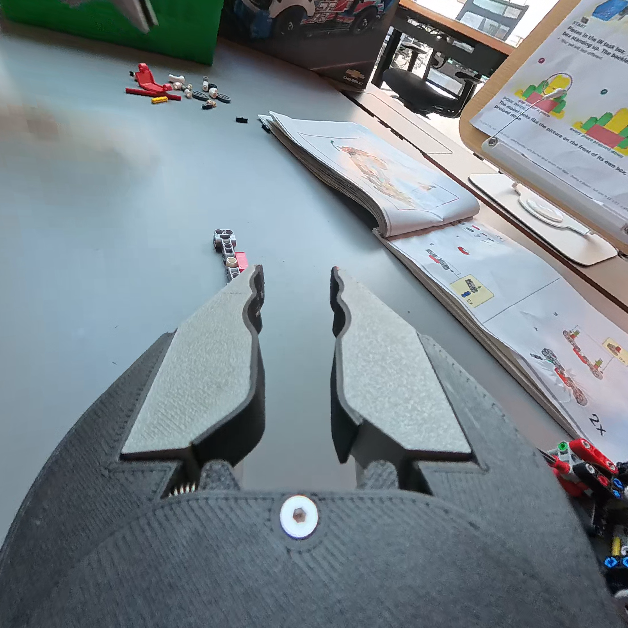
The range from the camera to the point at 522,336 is 28.6 centimetres.
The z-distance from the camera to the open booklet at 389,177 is 41.1 centimetres.
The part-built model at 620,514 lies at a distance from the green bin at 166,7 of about 69.7 centimetres.
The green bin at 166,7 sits 41.2 centimetres from the camera.
